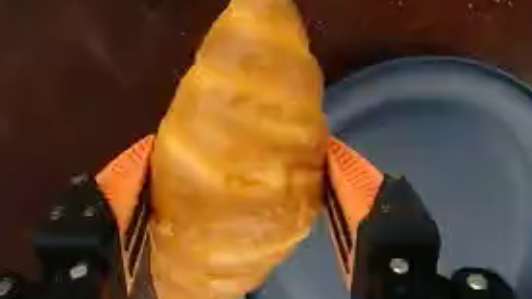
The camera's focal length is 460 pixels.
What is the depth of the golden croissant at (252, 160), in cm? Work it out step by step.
Real size ≈ 6.2 cm
Opposite edges: (151, 155), (322, 164)
Size in pixels = √((322 − 151)² + (164 − 155)²) = 171 px
Distance from the camera = focal length × real size / size in pixels = 460 × 6.2 / 171 = 16.7 cm
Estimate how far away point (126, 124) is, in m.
0.306
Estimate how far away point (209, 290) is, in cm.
17.2
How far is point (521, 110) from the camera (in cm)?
31.8
